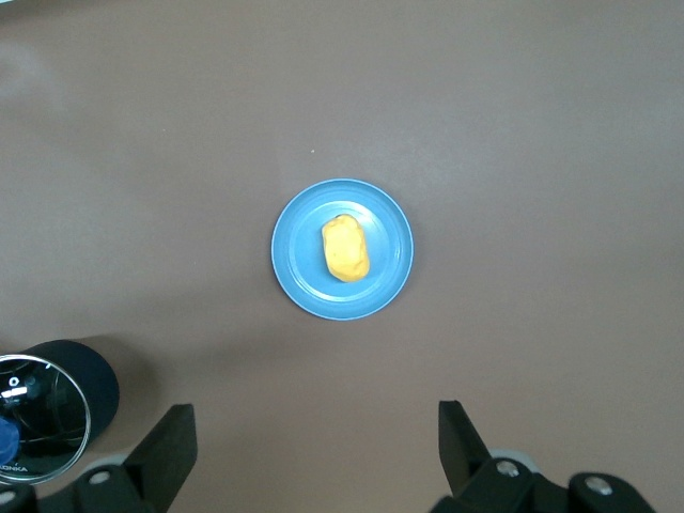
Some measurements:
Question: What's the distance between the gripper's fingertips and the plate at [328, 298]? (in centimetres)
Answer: 42.9 centimetres

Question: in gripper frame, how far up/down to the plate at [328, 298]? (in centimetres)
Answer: down: 4.8 centimetres

